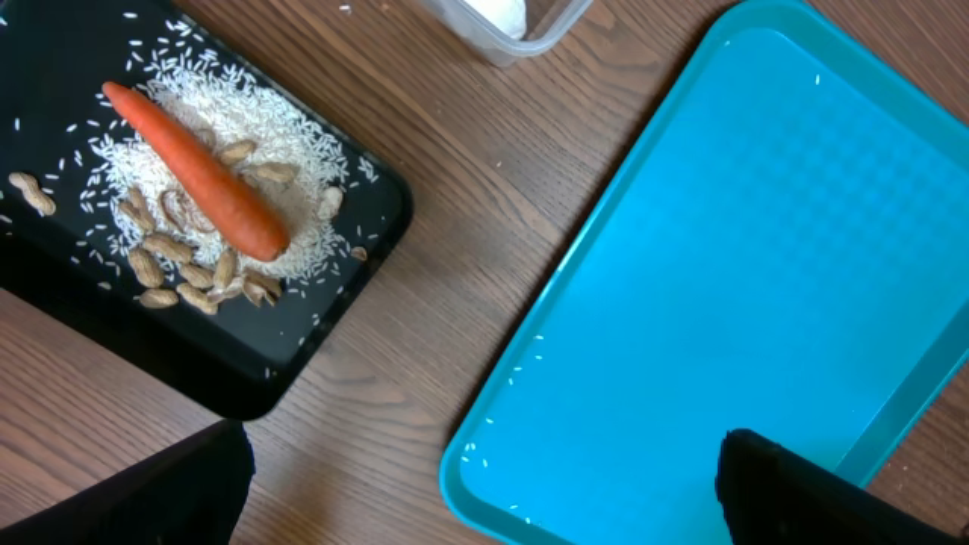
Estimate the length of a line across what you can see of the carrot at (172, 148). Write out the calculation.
Physical size: about 13.8 cm
Opposite edges: (107, 83), (279, 254)
Size in pixels = sqrt((279 - 107)^2 + (254 - 83)^2) = 243 px
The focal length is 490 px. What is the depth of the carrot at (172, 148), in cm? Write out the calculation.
Depth = focal length * physical size / size in pixels = 490 * 13.8 / 243 = 27.8 cm
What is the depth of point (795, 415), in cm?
37.5
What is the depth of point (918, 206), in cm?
34.6
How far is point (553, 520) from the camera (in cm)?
37.7
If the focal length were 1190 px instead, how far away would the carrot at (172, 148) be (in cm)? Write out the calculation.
Depth = focal length * physical size / size in pixels = 1190 * 13.8 / 243 = 67.6 cm
